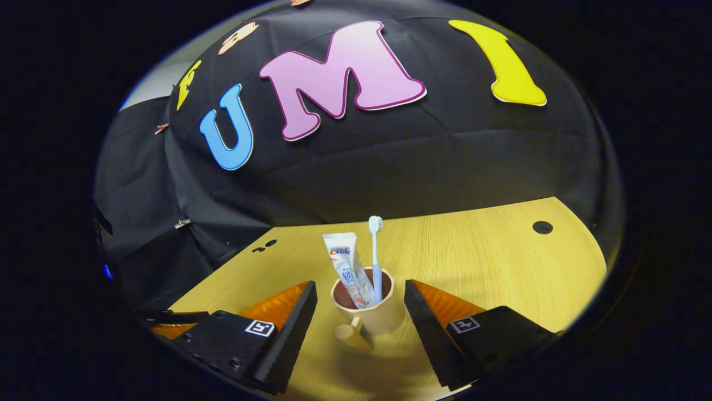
distance camera the wooden desktop at [489, 267]
Measure in centimeters. -> 21.2 centimeters
i need the depth for the white toothpaste tube at [346, 266]
Measure in centimeters. -> 15.9 centimeters
If I'm looking through this camera, how far away is the beige cup at [371, 318] (centimeters)? -> 15.1 centimeters
Out of the handle at [350, 337] and the spot at pixel [471, 216], which one is the farther away? -> the spot at pixel [471, 216]
Figure out whether the spot at pixel [296, 150] or the spot at pixel [392, 332] is nearer the camera. -> the spot at pixel [392, 332]
What is the depth value of the spot at pixel [349, 263] (centimeters)? -> 15.9 centimeters
How much extra depth does the spot at pixel [296, 87] have over the spot at pixel [305, 315] (centimeters)? -> 22.2 centimeters
The spot at pixel [373, 337] — depth (centimeters)? -> 17.4 centimeters
